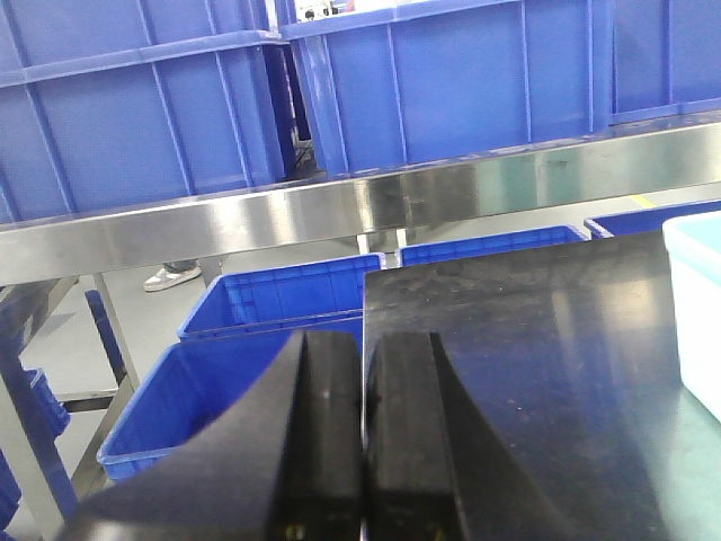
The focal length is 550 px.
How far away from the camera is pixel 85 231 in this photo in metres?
0.593

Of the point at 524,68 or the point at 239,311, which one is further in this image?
the point at 239,311

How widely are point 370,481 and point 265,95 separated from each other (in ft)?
1.849

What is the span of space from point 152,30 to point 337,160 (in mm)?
230

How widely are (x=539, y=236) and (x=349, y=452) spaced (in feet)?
4.032

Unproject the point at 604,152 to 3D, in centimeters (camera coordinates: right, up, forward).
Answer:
(24.6, 8.8, 54.1)

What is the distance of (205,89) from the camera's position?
23.08 inches

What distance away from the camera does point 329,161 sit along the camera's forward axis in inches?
24.35

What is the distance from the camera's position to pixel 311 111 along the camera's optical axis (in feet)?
2.026

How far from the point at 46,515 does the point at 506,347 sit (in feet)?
2.076

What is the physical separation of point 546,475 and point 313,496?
26.7 centimetres

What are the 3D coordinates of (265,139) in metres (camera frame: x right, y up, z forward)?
(-0.091, 0.114, 0.603)

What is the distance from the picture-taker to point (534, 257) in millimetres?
570

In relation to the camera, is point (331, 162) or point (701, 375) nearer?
point (701, 375)

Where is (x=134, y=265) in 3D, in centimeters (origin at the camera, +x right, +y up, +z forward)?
(-23.2, -2.3, 60.6)

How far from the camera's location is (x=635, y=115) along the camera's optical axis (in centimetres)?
68.2

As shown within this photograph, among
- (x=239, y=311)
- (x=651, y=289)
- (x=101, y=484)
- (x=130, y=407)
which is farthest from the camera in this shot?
(x=239, y=311)

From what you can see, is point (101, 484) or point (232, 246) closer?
point (232, 246)

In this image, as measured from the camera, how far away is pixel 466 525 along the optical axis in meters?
0.064

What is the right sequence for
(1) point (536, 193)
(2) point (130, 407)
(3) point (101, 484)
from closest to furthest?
1. (1) point (536, 193)
2. (2) point (130, 407)
3. (3) point (101, 484)

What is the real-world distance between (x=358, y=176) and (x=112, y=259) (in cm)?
28.1

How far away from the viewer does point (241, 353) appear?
108.1cm

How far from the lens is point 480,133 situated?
60.3 centimetres
